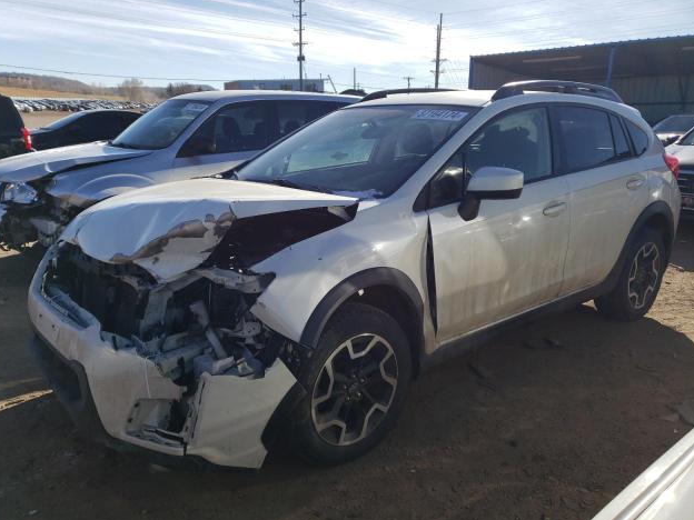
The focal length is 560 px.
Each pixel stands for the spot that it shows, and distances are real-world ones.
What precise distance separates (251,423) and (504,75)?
3398cm

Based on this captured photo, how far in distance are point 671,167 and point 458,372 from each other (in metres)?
2.73

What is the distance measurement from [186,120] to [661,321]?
17.1 ft

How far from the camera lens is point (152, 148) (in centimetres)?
613

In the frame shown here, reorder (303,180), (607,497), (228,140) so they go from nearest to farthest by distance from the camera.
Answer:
(607,497)
(303,180)
(228,140)

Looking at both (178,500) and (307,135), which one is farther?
(307,135)

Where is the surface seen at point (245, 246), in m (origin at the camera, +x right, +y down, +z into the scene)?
(-0.49, -0.07, 2.71)

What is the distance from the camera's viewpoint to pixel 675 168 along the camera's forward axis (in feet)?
16.5

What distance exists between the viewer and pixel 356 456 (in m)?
2.86

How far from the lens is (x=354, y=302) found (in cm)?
278

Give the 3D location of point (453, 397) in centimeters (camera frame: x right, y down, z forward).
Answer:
(68, 88, 361)

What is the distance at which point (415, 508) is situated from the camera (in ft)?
8.44

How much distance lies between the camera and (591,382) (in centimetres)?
383

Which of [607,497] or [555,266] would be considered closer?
[607,497]

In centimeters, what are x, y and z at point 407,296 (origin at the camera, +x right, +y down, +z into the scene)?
(31, 19, 292)

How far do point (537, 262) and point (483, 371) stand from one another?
2.86 ft

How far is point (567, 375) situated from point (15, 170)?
17.6 ft

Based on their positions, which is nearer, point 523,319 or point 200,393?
point 200,393

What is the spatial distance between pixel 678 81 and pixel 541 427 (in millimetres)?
34850

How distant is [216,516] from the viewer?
8.23 feet

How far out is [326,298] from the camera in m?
2.53

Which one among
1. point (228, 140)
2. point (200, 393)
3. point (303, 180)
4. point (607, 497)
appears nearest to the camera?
point (200, 393)

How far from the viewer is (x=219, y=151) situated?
6365 millimetres
